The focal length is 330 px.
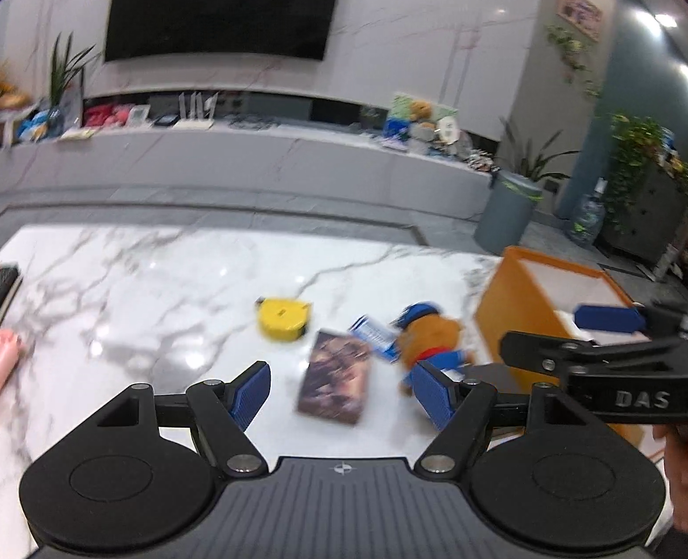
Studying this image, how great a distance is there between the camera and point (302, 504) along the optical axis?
0.049 m

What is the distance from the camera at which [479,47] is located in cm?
139.3

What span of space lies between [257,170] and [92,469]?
1.596 meters

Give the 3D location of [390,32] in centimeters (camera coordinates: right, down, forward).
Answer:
(23.9, -127.4, 133.5)

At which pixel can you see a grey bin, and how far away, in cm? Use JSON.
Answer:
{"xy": [507, 210], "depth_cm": 139.2}

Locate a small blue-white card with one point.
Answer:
(372, 334)

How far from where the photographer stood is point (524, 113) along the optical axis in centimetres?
164.8

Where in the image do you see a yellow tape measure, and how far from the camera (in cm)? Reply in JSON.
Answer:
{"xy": [284, 318], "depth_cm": 32.9}

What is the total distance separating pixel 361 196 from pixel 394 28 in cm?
94.5

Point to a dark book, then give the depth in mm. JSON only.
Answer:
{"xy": [337, 378], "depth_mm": 277}

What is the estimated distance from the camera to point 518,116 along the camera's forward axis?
5.450ft

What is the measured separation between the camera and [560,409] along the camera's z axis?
7.3cm

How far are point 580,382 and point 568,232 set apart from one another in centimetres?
259.0

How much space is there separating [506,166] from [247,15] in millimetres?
1723

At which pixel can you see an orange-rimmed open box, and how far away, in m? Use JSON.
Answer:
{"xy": [509, 311], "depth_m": 0.337}

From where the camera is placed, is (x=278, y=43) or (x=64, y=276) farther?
(x=278, y=43)

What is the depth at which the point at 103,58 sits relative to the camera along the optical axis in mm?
1068

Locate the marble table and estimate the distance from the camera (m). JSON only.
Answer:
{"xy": [143, 294], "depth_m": 0.335}

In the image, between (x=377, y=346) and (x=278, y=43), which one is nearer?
(x=377, y=346)

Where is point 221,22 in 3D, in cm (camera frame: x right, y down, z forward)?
(-57.4, -122.2, 112.5)

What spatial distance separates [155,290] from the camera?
13.53 inches

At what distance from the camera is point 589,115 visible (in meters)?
1.627

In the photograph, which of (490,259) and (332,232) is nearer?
(490,259)
